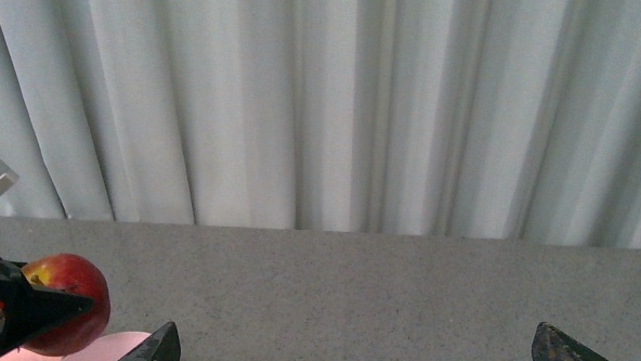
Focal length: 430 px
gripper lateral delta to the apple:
Left 20 cm.
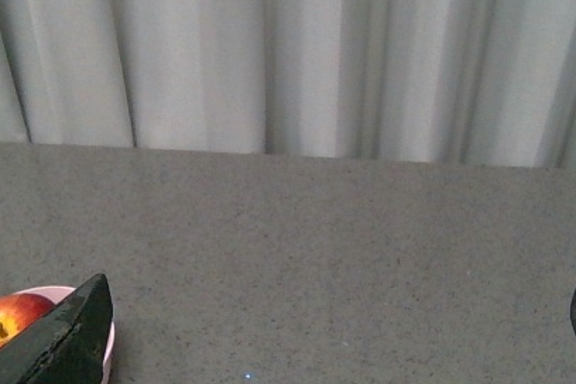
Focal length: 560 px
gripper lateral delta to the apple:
Left 19 cm.
